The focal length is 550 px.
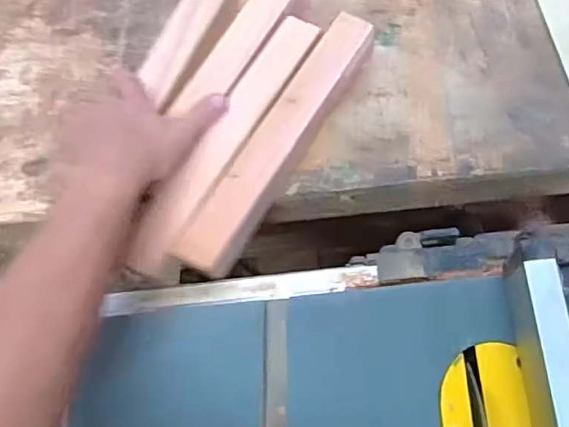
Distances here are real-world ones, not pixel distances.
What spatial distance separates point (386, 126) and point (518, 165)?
0.479ft

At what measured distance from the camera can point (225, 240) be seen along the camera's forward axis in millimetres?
519

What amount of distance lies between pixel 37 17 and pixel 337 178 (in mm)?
408

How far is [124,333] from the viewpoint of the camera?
1.612ft

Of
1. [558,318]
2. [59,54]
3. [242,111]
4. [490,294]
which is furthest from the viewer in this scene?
[59,54]

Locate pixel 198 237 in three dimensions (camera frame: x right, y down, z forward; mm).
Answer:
(-70, 18, 517)

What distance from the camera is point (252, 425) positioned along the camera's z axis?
19.27 inches

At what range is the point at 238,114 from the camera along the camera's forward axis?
554 millimetres

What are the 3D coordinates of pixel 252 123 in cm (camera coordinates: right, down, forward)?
(-2.9, -9.0, 55.0)

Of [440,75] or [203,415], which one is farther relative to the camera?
[440,75]

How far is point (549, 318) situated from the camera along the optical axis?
0.39 m

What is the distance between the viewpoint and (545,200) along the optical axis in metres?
1.23

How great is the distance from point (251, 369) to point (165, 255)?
0.12 m

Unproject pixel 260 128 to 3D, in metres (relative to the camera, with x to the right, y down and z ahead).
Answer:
(-0.021, -0.085, 0.548)

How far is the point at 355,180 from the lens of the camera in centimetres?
56.1

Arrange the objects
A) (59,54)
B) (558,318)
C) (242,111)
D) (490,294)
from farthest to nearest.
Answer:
(59,54)
(242,111)
(490,294)
(558,318)

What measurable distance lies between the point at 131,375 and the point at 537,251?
1.090 feet

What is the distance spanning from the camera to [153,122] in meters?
0.52

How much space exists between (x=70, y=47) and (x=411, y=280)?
0.47 metres

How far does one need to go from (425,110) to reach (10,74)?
457 mm

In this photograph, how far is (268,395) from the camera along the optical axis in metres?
0.50

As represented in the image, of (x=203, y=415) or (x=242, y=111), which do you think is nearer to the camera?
(x=203, y=415)
